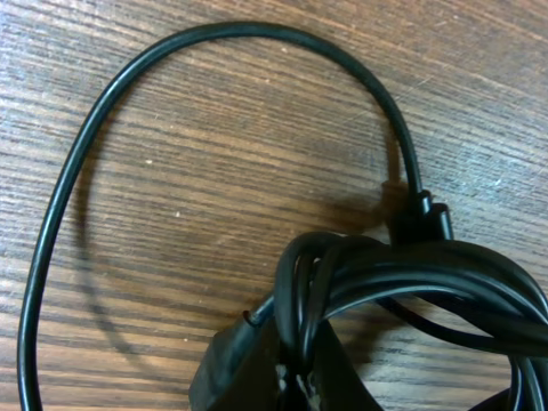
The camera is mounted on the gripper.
distance from camera to the small plug at [425, 217] = 10.3 centimetres.
distance from camera to pixel [340, 23] = 9.0 centimetres.
distance from camera to pixel [152, 99] = 9.0 centimetres.
distance from camera to pixel [107, 282] = 10.3 centimetres.
distance from camera to pixel [266, 274] = 10.8 centimetres.
distance from camera to pixel [235, 172] = 9.8 centimetres.
distance between pixel [107, 282] and the small plug at [425, 217] = 9.0 centimetres.
